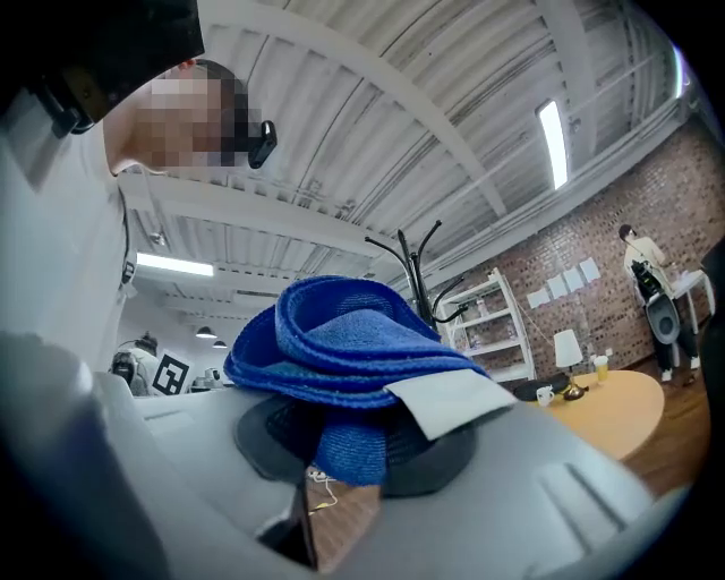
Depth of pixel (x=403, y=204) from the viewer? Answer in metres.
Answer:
1.99 meters
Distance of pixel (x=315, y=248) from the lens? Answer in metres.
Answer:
2.54 meters
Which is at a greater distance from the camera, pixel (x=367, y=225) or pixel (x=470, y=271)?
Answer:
pixel (x=470, y=271)
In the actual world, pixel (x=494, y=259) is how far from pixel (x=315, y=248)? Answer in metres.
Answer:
2.81 meters
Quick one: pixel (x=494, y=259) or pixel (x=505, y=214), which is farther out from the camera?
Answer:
pixel (x=494, y=259)
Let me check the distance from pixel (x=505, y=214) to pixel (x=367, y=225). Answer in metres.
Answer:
1.96 meters
